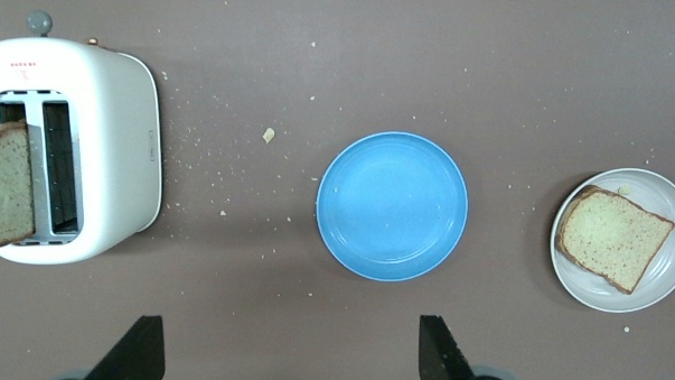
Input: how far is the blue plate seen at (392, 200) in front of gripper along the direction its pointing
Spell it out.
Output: forty-two centimetres
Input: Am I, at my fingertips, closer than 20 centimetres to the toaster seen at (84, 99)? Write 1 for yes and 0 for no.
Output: 0
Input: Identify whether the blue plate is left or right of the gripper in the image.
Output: right
